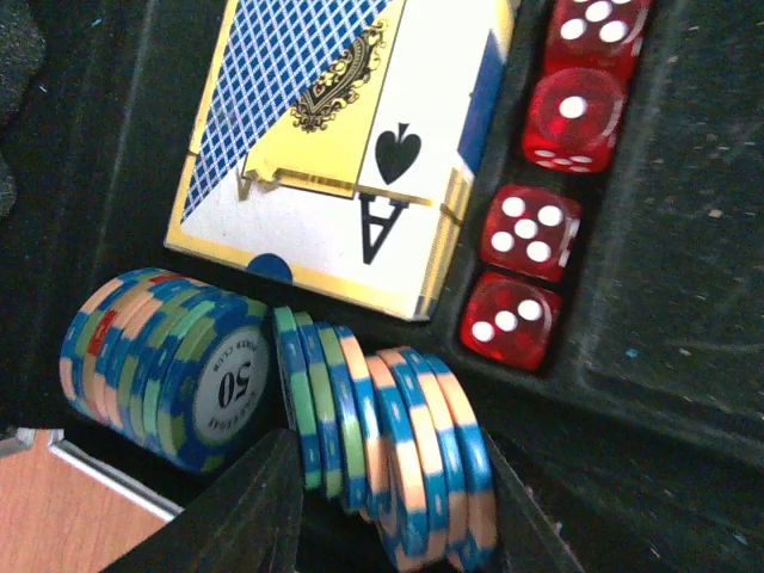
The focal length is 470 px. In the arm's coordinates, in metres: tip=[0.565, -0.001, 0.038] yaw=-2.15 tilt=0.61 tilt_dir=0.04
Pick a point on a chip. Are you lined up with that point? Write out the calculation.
Chip: pixel (293, 369)
Spot straight below the gripper: (384, 458)
Offset right in the image ≈ -0.007 m
Offset up in the image ≈ 0.020 m
Image right, in the arm's axes = (cos(yaw), sin(yaw)) = (cos(-2.15), sin(-2.15)) = (-0.547, -0.837)
Image up, in the arm's axes = (-sin(yaw), cos(yaw)) = (0.837, -0.547)
Move = offset right · image right + offset up · image up = -0.007 · (-0.547, -0.837) + 0.020 · (0.837, -0.547) = (0.021, -0.005) m
Goal = tip + move = (0.565, -0.001) + (0.021, -0.005) = (0.586, -0.006) m
Distance to move = √(0.021² + (-0.005)²) = 0.022 m
Lined up (within 0.02 m)? 0.022 ≥ 0.02, so no
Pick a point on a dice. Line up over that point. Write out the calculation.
Dice: pixel (510, 316)
Spot straight below the gripper: (384, 458)
Offset right in the image ≈ 0.025 m
Offset up in the image ≈ 0.029 m
Image right, in the arm's axes = (cos(yaw), sin(yaw)) = (cos(-2.15), sin(-2.15)) = (-0.547, -0.837)
Image up, in the arm's axes = (-sin(yaw), cos(yaw)) = (0.837, -0.547)
Move = offset right · image right + offset up · image up = 0.025 · (-0.547, -0.837) + 0.029 · (0.837, -0.547) = (0.011, -0.037) m
Goal = tip + move = (0.565, -0.001) + (0.011, -0.037) = (0.576, -0.038) m
Distance to move = √(0.011² + (-0.037)²) = 0.039 m
Lined up to begin with (within 0.02 m)? 0.039 ≥ 0.02, so no
